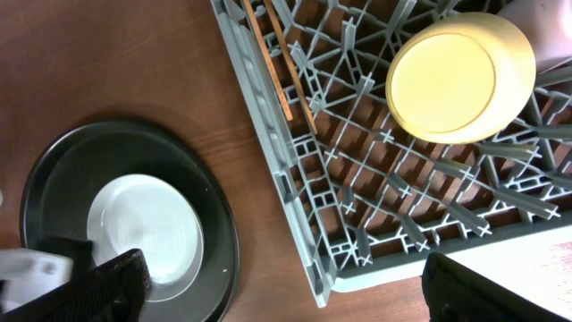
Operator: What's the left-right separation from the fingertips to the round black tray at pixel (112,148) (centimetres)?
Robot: left: 25.4 cm
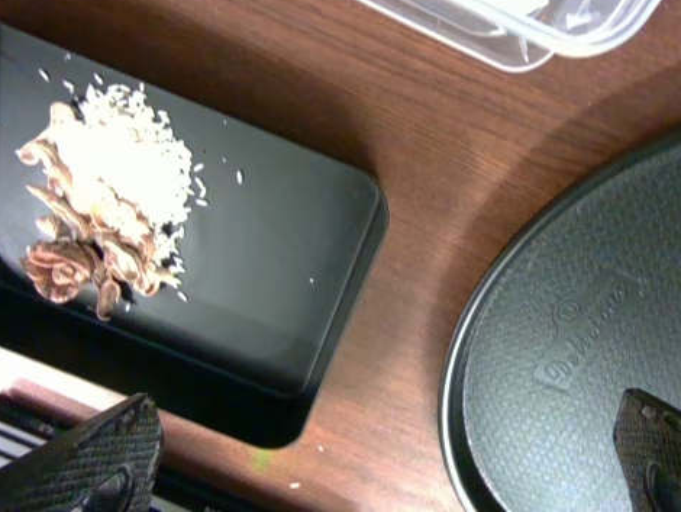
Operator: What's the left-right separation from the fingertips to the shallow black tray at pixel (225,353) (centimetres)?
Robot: left: 11.2 cm
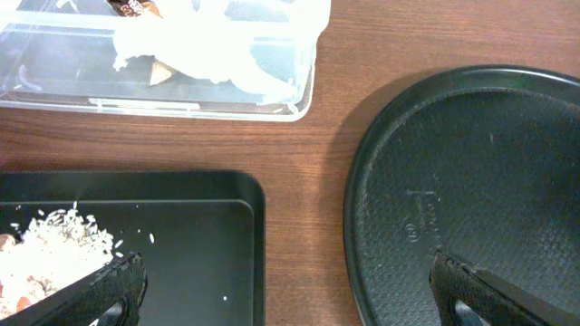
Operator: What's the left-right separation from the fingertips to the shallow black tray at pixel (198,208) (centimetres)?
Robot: left: 7.6 cm
